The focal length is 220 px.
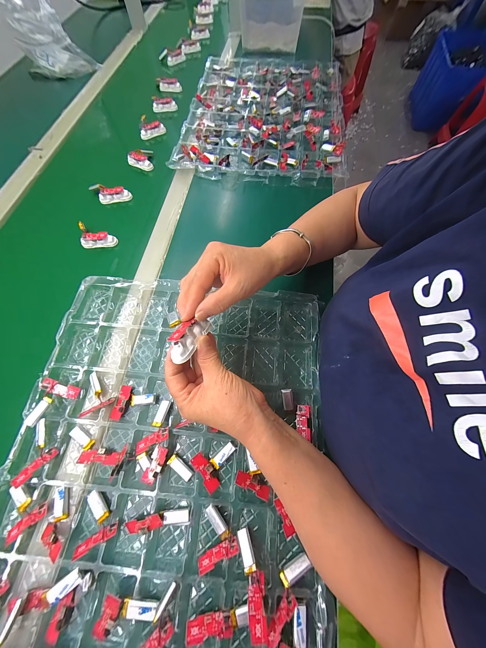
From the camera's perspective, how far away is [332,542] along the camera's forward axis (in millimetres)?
193

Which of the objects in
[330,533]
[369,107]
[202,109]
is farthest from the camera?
[369,107]

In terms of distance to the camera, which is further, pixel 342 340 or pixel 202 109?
pixel 202 109

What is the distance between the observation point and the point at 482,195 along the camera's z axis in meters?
0.177

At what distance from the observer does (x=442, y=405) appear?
0.173m

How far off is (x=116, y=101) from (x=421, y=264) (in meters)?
0.999

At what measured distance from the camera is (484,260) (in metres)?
0.164

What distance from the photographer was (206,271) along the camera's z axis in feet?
0.734

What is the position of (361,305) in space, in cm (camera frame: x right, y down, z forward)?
(13.7, -2.2, 25.2)

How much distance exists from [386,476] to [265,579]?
0.563 feet

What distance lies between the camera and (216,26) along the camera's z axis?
0.747 metres

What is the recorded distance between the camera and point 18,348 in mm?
624

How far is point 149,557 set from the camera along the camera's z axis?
0.784 ft

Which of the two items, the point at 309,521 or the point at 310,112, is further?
the point at 310,112

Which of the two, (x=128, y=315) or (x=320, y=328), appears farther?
(x=128, y=315)

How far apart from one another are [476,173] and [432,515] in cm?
26.6

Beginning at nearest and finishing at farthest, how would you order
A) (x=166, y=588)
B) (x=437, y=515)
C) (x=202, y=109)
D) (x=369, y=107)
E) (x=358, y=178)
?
(x=437, y=515), (x=166, y=588), (x=202, y=109), (x=358, y=178), (x=369, y=107)

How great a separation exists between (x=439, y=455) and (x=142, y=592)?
31.4 centimetres

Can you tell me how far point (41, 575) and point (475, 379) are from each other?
44.2cm

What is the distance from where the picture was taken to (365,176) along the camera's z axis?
1.632 m

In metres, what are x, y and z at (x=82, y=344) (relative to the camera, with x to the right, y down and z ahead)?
(-0.235, 0.031, 0.320)

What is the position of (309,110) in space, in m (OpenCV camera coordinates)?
(0.165, -0.531, 0.544)

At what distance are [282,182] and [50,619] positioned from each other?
0.698 metres
